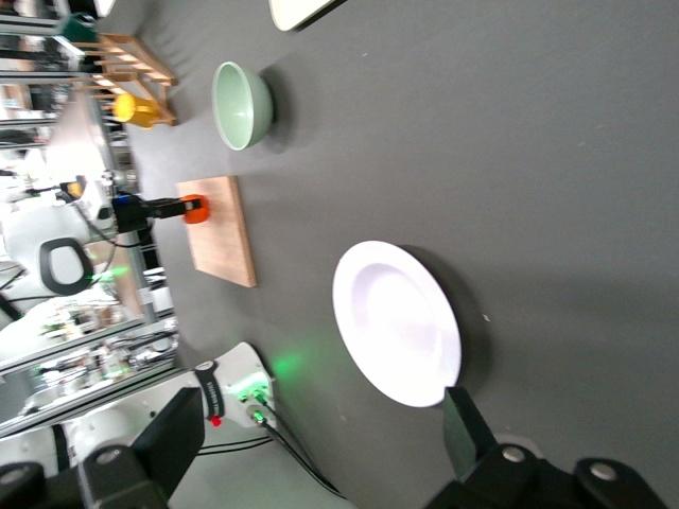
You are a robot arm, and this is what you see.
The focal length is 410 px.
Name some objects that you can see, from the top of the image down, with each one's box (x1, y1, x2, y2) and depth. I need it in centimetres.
1. wooden dish rack: [72, 33, 177, 125], 107.6 cm
2. green bowl: [212, 62, 273, 151], 69.0 cm
3. yellow mug: [114, 93, 160, 129], 96.5 cm
4. wooden cutting board: [177, 176, 257, 287], 95.2 cm
5. white plate: [333, 241, 462, 407], 54.8 cm

